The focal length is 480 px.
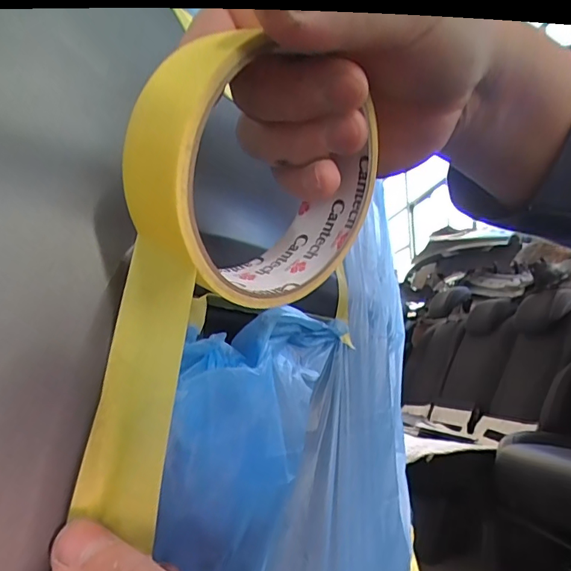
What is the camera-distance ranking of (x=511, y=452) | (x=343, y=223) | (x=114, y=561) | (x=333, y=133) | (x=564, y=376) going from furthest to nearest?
1. (x=564, y=376)
2. (x=511, y=452)
3. (x=343, y=223)
4. (x=333, y=133)
5. (x=114, y=561)

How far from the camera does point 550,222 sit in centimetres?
25.1

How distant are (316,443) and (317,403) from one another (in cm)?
2.2

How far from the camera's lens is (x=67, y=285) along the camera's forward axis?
0.159 metres

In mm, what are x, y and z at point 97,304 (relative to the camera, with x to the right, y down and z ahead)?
(-63, 6, 161)

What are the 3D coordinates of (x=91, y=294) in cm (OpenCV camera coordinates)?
(-6.5, 0.3, 16.1)

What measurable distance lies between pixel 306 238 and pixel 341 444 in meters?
0.149

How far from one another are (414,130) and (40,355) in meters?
0.160

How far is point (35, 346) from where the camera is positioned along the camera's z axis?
0.151 meters

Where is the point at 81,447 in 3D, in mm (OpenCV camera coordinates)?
(-66, 52, 155)

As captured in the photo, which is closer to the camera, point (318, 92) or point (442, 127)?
point (318, 92)

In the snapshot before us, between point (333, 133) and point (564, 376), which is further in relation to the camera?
point (564, 376)

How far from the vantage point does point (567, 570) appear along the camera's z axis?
1.179m

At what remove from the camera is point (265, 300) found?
0.163 meters

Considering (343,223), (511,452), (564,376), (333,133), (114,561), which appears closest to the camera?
(114,561)

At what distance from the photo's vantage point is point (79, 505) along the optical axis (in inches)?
6.21

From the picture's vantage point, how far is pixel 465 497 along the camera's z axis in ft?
4.526

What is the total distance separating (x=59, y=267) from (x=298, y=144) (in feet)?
0.298

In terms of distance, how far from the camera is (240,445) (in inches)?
6.51

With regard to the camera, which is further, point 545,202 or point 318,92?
point 545,202

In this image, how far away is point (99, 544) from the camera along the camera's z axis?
0.148 m

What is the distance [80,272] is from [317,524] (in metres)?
0.180

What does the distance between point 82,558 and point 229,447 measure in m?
0.053
